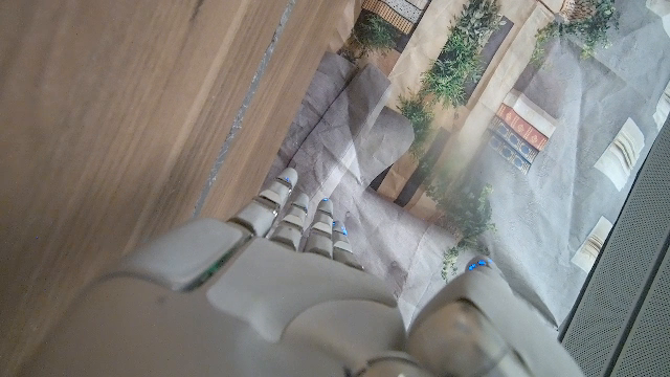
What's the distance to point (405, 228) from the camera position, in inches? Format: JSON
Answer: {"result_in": 22.7}
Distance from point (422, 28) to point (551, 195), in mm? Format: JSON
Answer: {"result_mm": 477}
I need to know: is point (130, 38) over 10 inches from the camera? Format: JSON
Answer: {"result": false}
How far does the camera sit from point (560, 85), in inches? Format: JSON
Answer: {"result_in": 21.5}
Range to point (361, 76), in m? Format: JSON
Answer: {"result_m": 0.518}
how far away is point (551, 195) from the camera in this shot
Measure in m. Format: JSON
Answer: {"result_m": 0.569}
